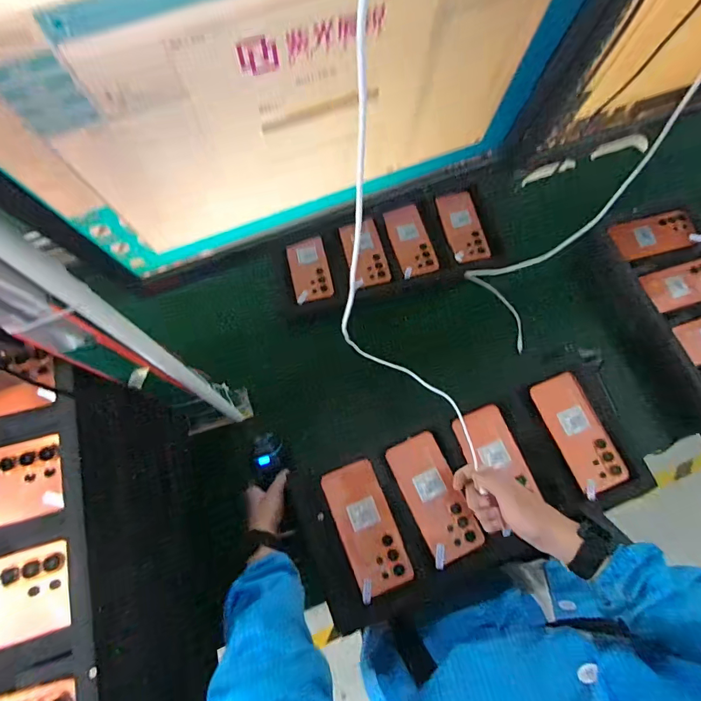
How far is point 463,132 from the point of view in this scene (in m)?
0.341

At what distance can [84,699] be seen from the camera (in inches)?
14.56

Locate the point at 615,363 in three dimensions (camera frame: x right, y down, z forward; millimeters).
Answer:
(513, 26, 805)

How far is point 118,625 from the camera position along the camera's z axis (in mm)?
419

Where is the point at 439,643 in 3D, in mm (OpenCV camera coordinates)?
(108, 354, 503)

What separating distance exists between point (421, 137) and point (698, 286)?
2.563 ft

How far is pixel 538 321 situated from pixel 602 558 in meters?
0.492

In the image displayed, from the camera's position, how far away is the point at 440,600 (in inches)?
21.75

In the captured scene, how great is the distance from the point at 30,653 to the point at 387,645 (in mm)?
390

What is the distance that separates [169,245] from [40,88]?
15.0 centimetres

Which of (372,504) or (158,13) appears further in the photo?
(372,504)

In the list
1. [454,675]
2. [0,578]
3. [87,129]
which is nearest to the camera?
[87,129]

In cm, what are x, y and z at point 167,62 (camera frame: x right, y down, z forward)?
(-8.3, -13.1, 18.9)

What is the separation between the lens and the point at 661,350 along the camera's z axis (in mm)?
766

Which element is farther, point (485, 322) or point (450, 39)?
point (485, 322)

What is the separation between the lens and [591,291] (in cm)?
82.1

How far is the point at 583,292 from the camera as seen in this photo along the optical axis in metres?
0.826

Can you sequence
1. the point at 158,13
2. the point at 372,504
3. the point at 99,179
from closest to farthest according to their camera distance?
the point at 158,13
the point at 99,179
the point at 372,504

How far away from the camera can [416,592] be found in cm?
56.0

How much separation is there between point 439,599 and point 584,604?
17.7cm

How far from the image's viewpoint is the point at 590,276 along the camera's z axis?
816 millimetres

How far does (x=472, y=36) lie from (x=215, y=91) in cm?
15.4

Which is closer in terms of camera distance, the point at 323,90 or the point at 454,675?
the point at 323,90
